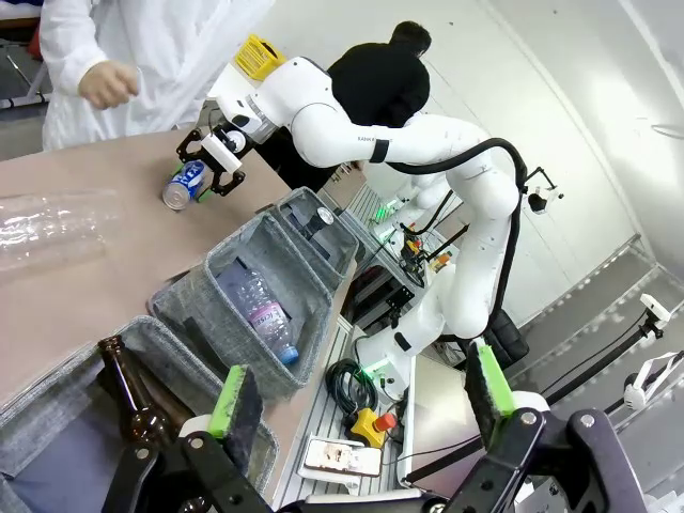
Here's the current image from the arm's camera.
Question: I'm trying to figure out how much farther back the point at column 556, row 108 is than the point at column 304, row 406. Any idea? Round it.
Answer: 2.1 meters

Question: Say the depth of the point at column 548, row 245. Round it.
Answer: 3.3 meters

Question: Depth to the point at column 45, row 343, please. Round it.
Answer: 0.3 meters

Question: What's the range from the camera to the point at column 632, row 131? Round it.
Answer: 2.2 meters

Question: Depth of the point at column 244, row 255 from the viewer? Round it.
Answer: 0.7 meters

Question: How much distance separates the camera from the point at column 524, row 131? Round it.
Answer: 2.9 meters

